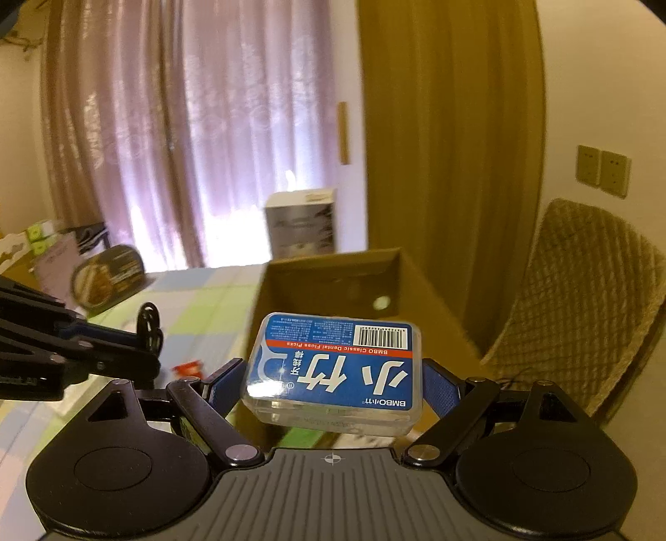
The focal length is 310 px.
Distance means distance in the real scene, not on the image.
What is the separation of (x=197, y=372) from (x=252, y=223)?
1.26 metres

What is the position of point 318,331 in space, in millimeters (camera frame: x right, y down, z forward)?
(-6, 20, 142)

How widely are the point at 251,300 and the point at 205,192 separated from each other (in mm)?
1090

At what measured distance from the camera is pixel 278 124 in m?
1.33

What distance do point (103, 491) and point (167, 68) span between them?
5.621 feet

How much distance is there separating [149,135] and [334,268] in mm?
1415

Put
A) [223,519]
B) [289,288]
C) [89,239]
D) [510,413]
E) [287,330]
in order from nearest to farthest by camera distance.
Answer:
[223,519], [510,413], [287,330], [289,288], [89,239]

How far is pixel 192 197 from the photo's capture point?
143.1cm

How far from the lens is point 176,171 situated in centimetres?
134.7

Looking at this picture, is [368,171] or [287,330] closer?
[287,330]

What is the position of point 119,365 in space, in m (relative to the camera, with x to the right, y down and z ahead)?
(-0.109, 0.040, 0.131)

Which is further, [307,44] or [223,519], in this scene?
[307,44]

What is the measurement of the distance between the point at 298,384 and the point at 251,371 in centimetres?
2.3

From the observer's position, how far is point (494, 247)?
78.3 centimetres

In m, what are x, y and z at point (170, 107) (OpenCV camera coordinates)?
(-0.786, -0.882, 1.189)

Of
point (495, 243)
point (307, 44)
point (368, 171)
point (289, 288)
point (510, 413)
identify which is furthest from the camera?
point (307, 44)

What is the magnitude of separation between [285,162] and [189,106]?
582 millimetres

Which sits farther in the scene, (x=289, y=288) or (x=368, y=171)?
(x=368, y=171)

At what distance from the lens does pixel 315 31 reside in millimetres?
1086

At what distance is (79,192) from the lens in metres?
1.40

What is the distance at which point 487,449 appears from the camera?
53 millimetres

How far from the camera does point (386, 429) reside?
4.68 inches

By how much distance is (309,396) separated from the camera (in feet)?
0.39
